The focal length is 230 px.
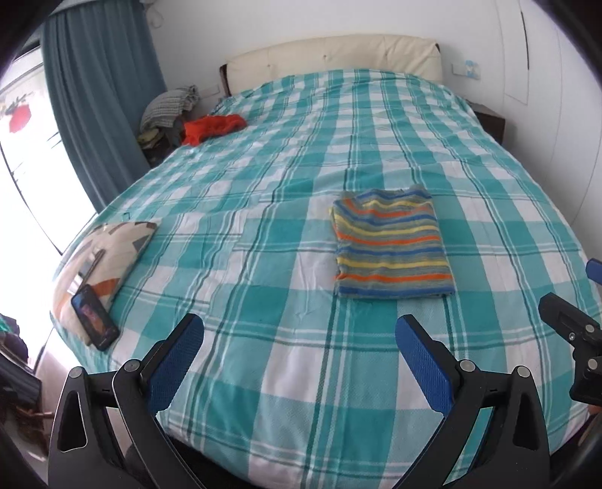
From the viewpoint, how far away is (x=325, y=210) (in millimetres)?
465

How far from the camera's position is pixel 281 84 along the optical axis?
1292 millimetres

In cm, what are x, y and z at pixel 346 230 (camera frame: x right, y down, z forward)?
(8.3, -3.1, 38.3)

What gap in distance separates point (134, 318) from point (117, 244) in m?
0.233

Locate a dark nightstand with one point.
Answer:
[489,120]

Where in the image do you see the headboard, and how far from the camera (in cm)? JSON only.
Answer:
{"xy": [334, 56], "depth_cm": 113.0}

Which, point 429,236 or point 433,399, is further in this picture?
point 429,236

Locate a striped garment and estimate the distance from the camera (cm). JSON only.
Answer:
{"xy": [391, 246], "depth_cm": 35.5}

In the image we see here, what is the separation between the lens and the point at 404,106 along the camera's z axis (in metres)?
0.935

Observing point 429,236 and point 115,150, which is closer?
point 429,236

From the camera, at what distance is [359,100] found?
1048 millimetres

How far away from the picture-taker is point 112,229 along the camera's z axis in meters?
0.520

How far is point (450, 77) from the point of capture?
1.097 meters

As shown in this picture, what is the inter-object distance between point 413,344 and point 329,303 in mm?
242

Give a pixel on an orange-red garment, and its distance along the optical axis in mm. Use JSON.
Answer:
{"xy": [212, 127], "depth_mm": 1138}

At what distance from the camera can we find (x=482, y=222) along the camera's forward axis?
353mm

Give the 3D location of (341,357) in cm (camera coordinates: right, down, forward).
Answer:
(5.5, 13.7, 26.5)

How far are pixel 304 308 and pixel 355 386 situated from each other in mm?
136

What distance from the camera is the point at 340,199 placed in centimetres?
47.0

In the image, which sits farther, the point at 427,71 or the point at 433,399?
the point at 427,71

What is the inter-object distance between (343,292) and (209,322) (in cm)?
21.3

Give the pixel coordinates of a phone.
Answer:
(94, 316)

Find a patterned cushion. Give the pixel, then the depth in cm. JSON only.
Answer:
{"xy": [109, 256], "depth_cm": 44.4}
